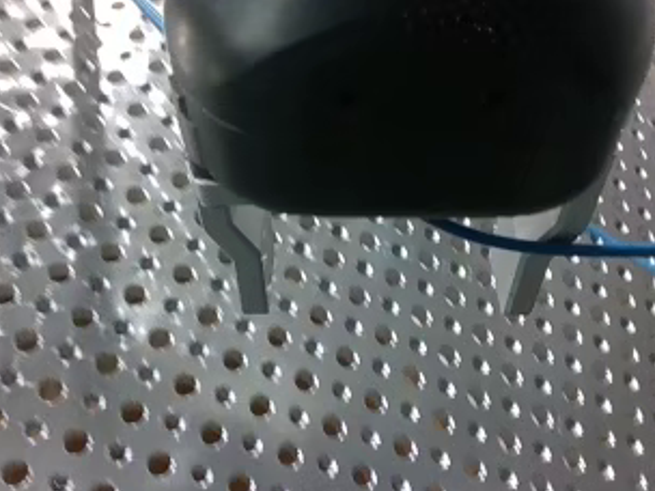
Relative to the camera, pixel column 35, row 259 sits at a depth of 9.8 inches.
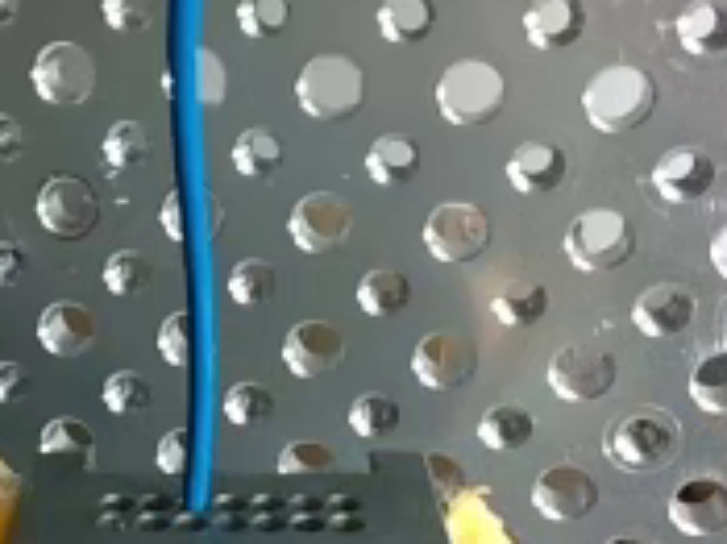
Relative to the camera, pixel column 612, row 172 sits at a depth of 7.3 inches.
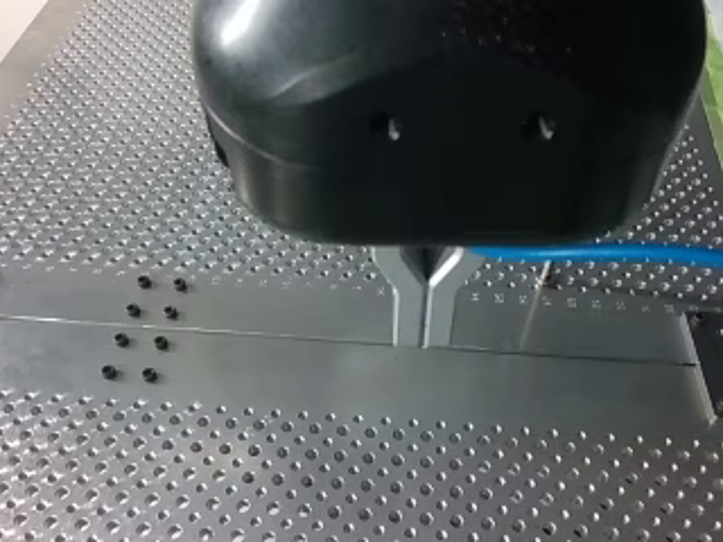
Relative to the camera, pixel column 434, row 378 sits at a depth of 20.4 inches.
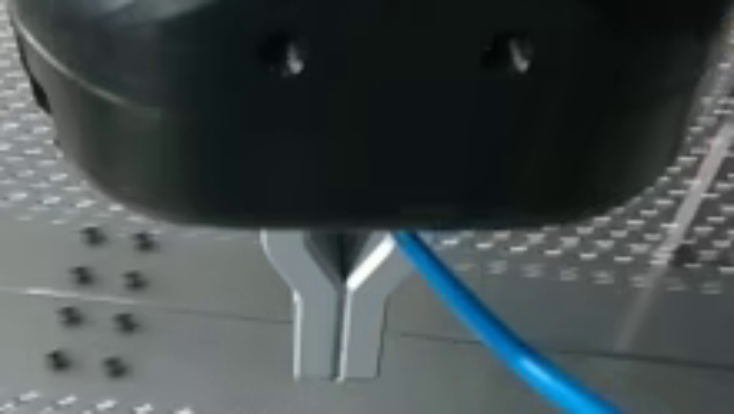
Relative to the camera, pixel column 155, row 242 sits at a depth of 22.9 inches.
